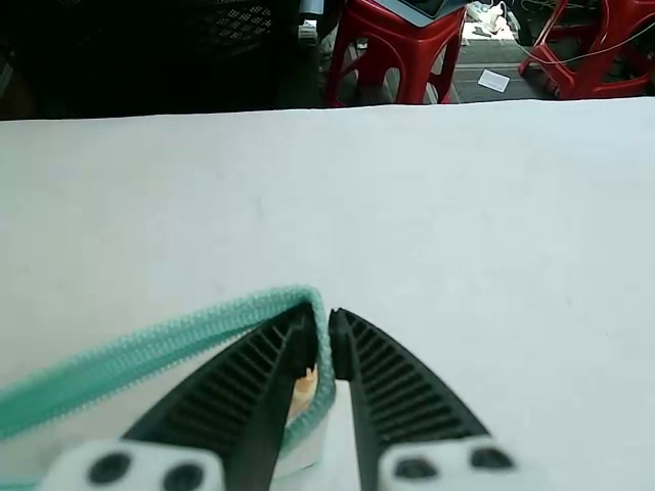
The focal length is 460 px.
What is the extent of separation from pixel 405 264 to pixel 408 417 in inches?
8.82

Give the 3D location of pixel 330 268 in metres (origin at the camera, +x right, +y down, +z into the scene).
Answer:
(-0.006, 0.015, 0.308)

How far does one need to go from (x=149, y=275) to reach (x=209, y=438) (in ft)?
0.754

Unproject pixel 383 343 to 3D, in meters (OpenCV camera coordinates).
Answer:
(0.012, 0.025, 0.118)

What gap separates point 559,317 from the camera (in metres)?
0.307

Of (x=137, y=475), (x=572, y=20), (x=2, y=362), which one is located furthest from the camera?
(x=572, y=20)

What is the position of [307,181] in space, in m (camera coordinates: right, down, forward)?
(-0.022, -0.046, 0.332)

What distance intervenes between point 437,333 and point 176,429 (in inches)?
9.01

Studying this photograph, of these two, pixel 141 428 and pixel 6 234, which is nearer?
pixel 141 428

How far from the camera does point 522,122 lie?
0.370m

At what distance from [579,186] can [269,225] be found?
234 mm

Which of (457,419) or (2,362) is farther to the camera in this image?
(2,362)

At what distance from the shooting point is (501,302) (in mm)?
308

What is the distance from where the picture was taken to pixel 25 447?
252mm

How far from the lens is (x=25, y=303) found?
28.2 centimetres

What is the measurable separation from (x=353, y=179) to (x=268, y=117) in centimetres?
8.3

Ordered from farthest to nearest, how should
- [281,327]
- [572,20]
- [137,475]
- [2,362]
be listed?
[572,20] > [2,362] > [281,327] > [137,475]

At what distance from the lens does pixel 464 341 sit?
295mm

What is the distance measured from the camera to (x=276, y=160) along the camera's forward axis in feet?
1.109

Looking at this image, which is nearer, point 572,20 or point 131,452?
point 131,452

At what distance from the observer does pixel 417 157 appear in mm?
349

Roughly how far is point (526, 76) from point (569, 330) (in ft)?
4.942

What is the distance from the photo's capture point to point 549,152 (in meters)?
0.360
